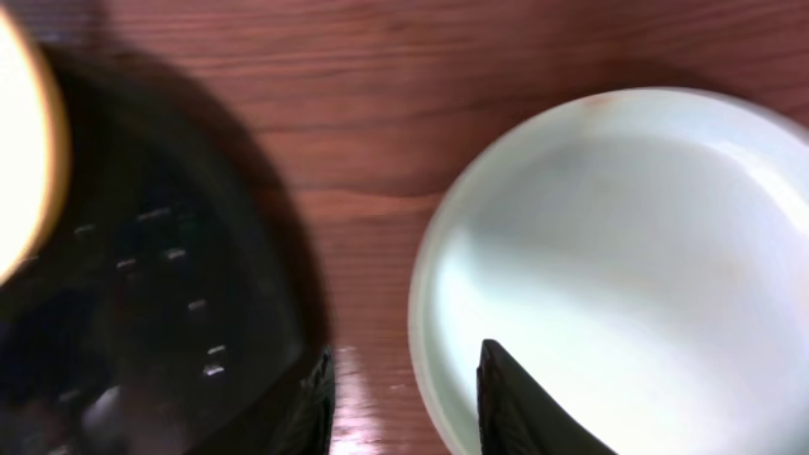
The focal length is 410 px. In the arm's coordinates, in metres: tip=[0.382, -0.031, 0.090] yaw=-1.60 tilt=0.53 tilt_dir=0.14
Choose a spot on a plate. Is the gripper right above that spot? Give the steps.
Plate: pixel (632, 240)
Going straight down, the gripper lands at: (421, 320)
Offset right in the picture ≈ 0.095 m
Offset up in the picture ≈ 0.037 m
Picture right, in the arm's axes = (cos(yaw), sin(yaw)) = (cos(-1.60), sin(-1.60)) = (-0.029, -1.000)
Picture up, in the arm's axes = (-sin(yaw), cos(yaw)) = (1.000, -0.029)
Move = offset right · picture right + offset up · picture up = 0.095 · (-0.029, -1.000) + 0.037 · (1.000, -0.029) = (0.034, -0.096) m
Target = tip + move = (0.382, -0.031) + (0.034, -0.096) = (0.416, -0.127) m
Length of the move = √(0.034² + (-0.096)²) = 0.102 m
Lined up (within 0.02 m)? 0.102 ≥ 0.02, so no
